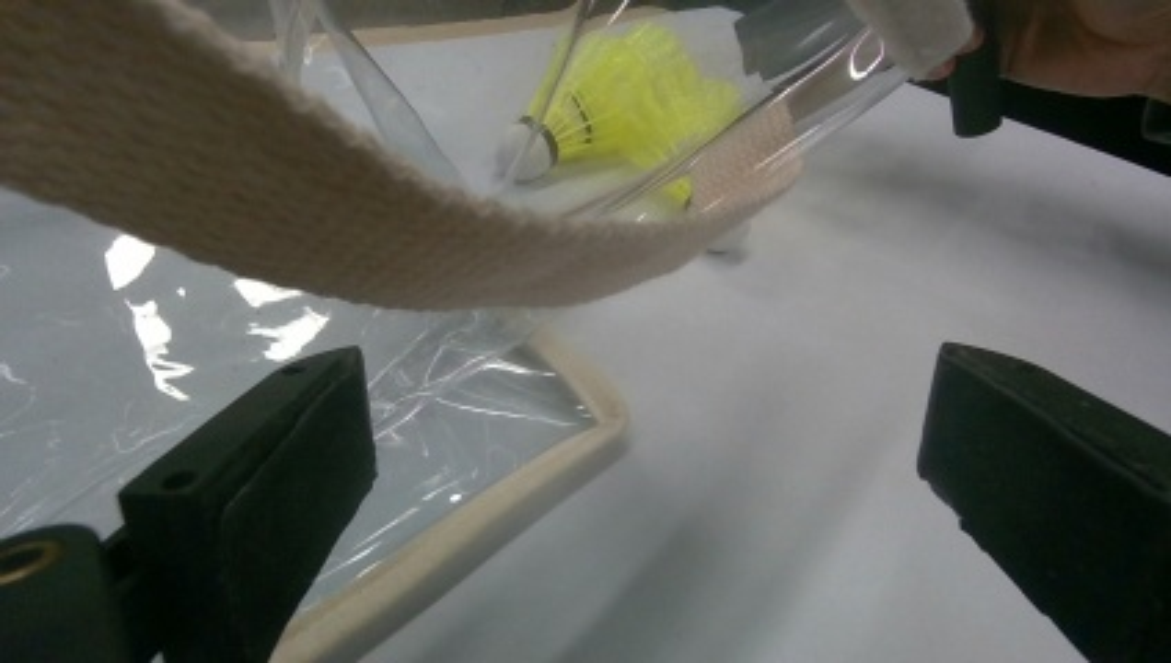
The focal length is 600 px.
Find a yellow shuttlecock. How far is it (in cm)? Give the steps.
Location: (636, 103)
Edge pixels: (515, 125), (715, 80)
Apparent span = √((715 - 515)² + (125 - 80)²) = 205 px
True span ≈ 10.2 cm
Depth = focal length × true span / apparent span = 600 × 10.2 / 205 = 29.9 cm
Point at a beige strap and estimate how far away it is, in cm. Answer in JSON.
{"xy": [161, 136], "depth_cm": 4.3}
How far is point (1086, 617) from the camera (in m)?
0.068
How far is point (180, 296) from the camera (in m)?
0.199
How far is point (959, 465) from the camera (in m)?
0.086
